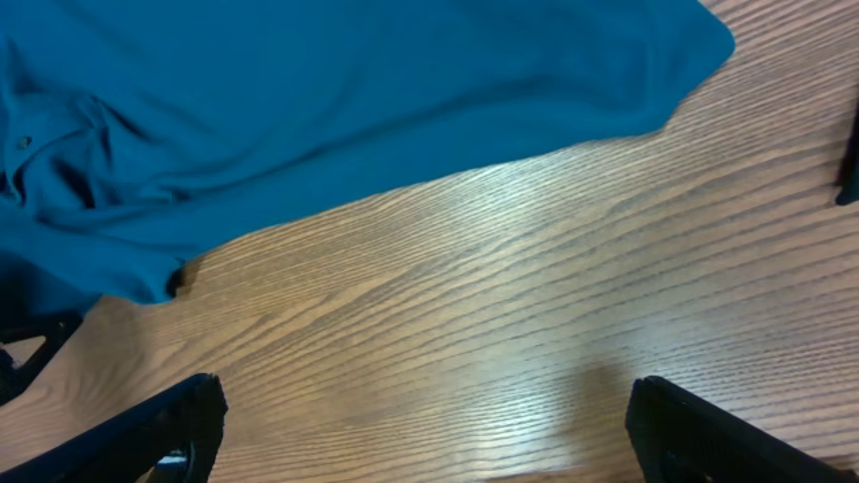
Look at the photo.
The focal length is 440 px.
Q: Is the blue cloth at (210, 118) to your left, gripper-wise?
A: Yes
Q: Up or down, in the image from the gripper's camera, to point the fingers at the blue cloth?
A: Up
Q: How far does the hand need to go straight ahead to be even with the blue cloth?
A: 306 mm
